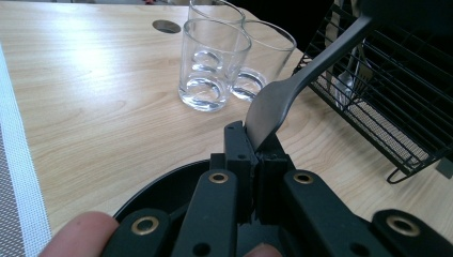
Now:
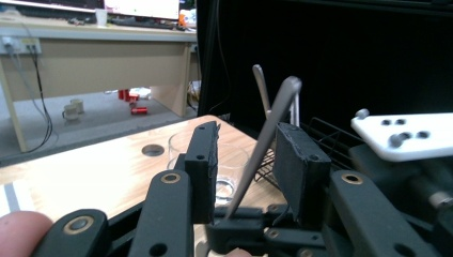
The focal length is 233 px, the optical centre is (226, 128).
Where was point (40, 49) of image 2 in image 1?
out of view
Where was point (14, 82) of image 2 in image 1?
out of view
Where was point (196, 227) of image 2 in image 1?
[211, 117]
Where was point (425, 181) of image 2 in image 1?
moved
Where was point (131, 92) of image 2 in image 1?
out of view
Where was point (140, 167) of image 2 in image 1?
[149, 40]
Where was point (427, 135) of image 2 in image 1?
out of view
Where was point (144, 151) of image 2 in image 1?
[156, 25]
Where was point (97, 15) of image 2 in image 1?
out of view
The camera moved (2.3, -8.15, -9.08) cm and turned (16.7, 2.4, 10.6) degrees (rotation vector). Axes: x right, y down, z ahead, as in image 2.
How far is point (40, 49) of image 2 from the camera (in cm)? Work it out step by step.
In image 1: out of view, so can't triangulate
Depth ≈ 124.8 cm
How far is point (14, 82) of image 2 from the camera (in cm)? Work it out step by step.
In image 1: out of view, so can't triangulate
Depth ≈ 123.9 cm
